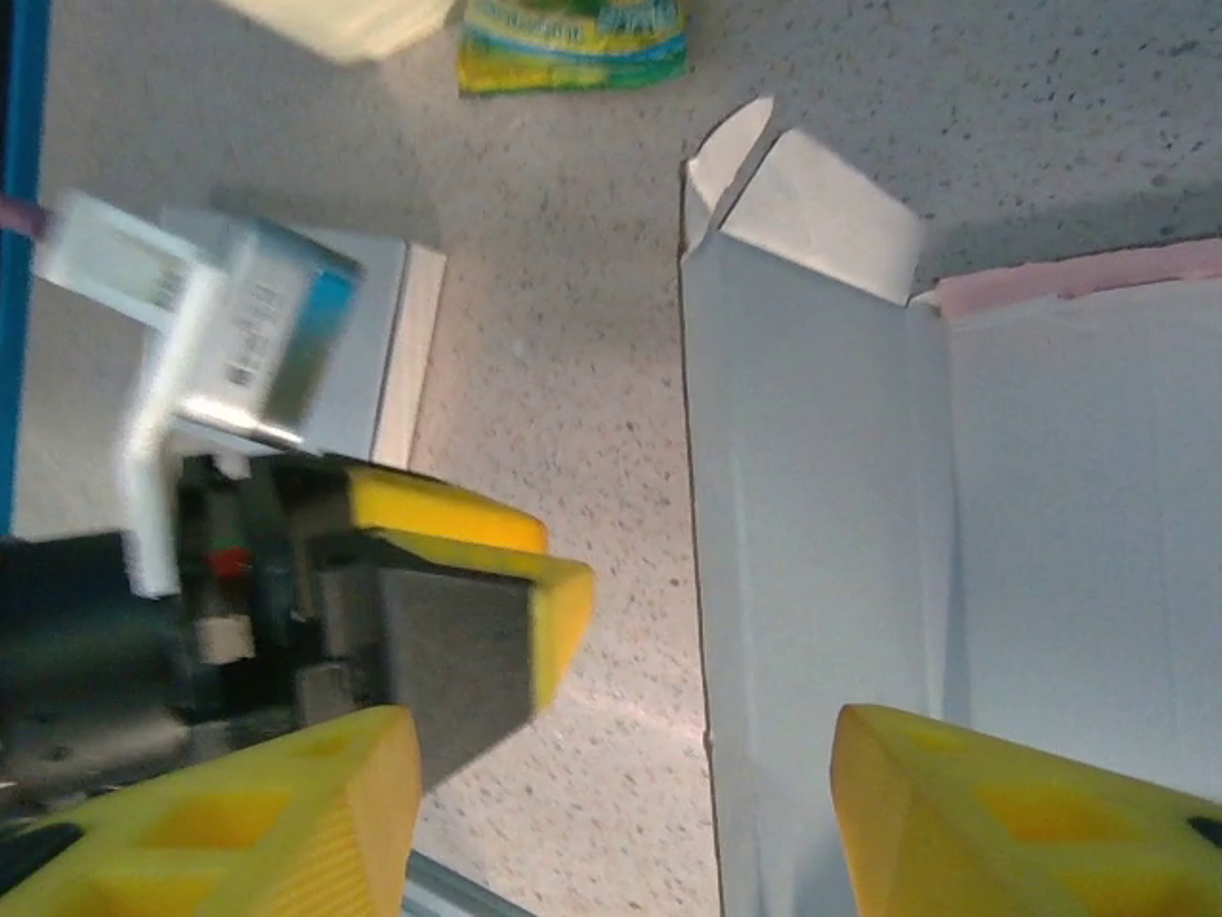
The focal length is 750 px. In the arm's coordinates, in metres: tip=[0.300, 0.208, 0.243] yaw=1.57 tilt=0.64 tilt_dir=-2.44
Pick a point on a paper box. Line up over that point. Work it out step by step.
Paper box: pixel (961, 505)
Spot straight below the gripper: (786, 622)
Offset right in the picture ~ 0.033 m
Offset up in the picture ~ 0.021 m
Picture right, in the arm's axes = (cos(yaw), sin(yaw)) = (cos(1.57), sin(1.57)) = (0.001, 1.000)
Picture up, in the arm's axes = (-sin(yaw), cos(yaw)) = (-1.000, 0.001)
Move = offset right * picture right + offset up * picture up = 0.033 * (0.001, 1.000) + 0.021 * (-1.000, 0.001) = (-0.021, 0.033) m
New position = tip + move = (0.300, 0.208) + (-0.021, 0.033) = (0.279, 0.241) m
Length of the move = sqrt((-0.021)**2 + 0.033**2) = 0.039 m
Lined up before the move (within 0.02 m)? 0.039 >= 0.02, so no
